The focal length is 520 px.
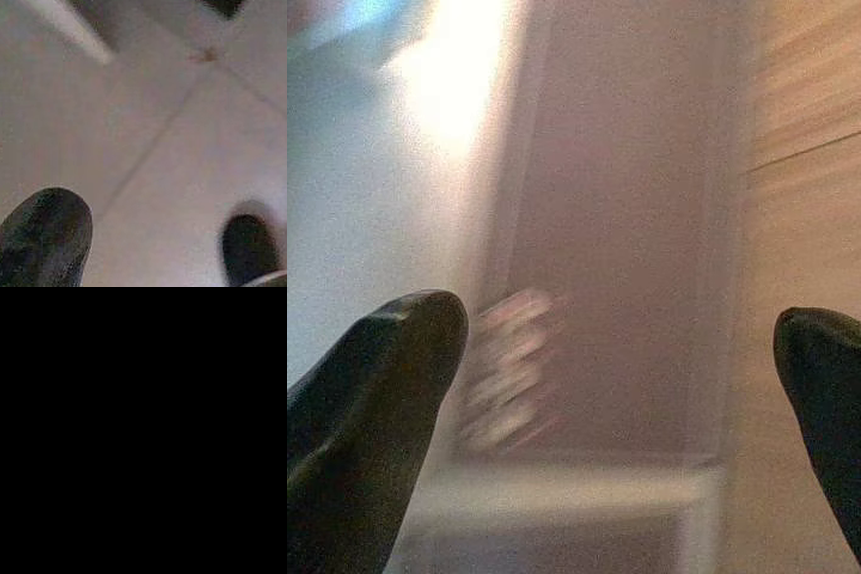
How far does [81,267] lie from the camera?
3.86 inches

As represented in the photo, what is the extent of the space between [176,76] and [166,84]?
0.65 inches

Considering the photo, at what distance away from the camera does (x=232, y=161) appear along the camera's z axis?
24.75 inches

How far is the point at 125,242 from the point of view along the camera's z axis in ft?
2.105

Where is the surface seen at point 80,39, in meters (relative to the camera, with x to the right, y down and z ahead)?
(-0.061, -0.100, 0.523)

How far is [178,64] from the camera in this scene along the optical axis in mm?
648

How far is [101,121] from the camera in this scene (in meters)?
0.658

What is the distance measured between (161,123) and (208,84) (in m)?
0.075

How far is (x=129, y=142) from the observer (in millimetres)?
650

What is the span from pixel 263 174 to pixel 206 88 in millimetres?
126

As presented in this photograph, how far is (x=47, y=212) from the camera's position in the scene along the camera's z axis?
0.092 metres

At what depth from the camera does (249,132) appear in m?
0.628

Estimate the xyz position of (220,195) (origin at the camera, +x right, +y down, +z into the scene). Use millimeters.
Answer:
(96, 65, 628)

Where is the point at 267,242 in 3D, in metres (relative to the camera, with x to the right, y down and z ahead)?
(0.148, 0.117, 0.593)

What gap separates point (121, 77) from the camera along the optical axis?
2.159 feet

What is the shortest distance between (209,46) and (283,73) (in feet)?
0.319
